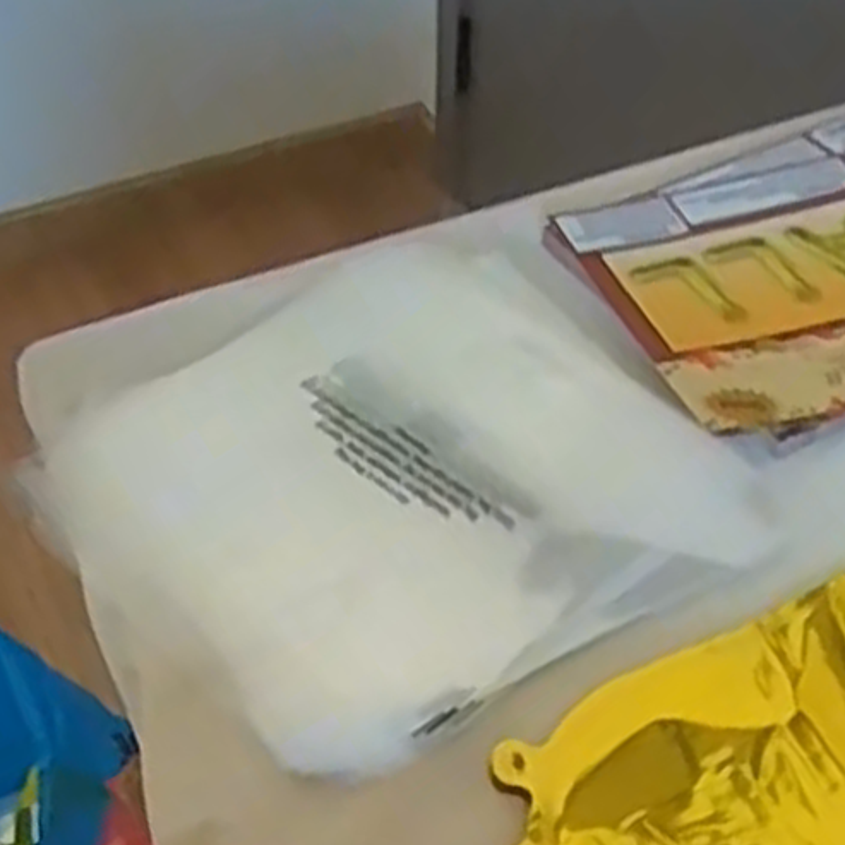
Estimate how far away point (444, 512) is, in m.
0.493
